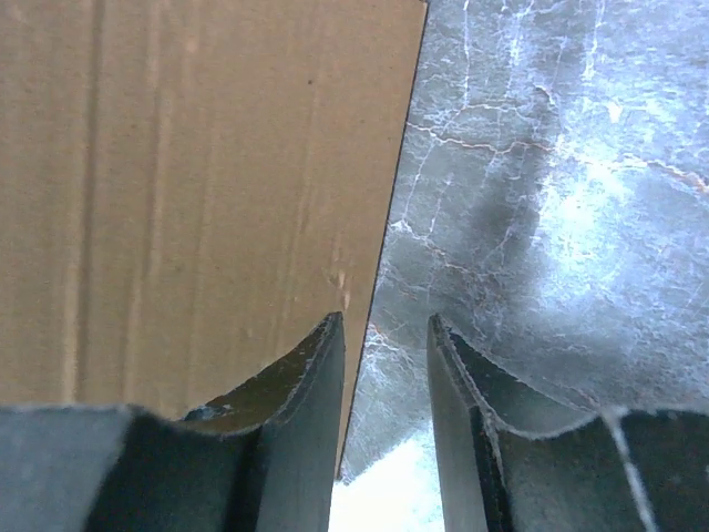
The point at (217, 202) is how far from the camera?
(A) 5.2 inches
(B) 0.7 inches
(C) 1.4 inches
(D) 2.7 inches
(A)

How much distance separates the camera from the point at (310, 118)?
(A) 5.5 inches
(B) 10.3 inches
(A)

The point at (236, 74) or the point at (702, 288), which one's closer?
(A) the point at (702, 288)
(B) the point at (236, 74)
(A)

